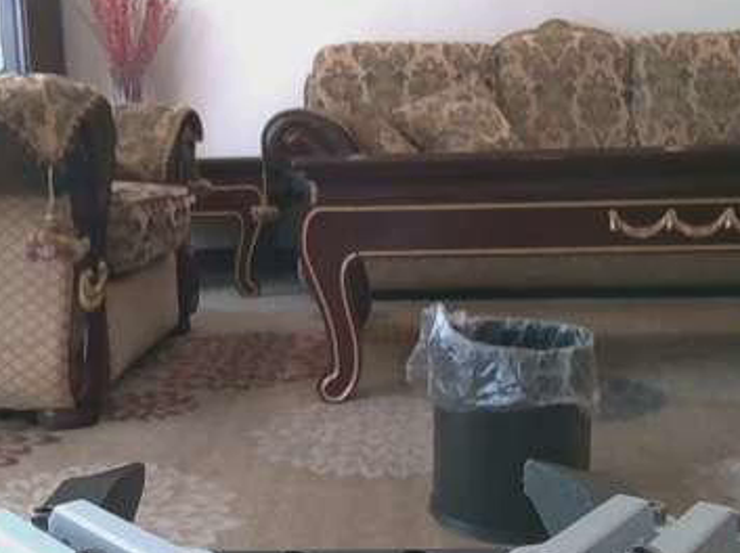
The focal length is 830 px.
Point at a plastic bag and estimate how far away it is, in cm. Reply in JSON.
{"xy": [481, 363], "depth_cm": 105.9}
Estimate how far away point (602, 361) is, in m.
1.99
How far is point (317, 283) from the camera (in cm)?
170.1
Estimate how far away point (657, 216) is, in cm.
161.2
